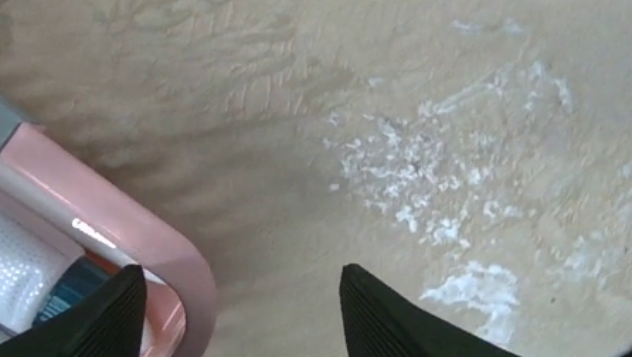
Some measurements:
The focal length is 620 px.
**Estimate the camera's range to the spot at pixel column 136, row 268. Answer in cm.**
It's 13.4 centimetres away.

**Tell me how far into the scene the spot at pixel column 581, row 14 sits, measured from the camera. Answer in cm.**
23.0 centimetres from the camera.

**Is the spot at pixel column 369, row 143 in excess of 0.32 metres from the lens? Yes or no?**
no

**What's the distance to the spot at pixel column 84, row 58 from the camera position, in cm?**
Roughly 21.9 centimetres from the viewpoint.

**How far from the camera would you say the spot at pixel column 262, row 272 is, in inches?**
Close to 8.8 inches.

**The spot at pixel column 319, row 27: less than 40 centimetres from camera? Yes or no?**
yes

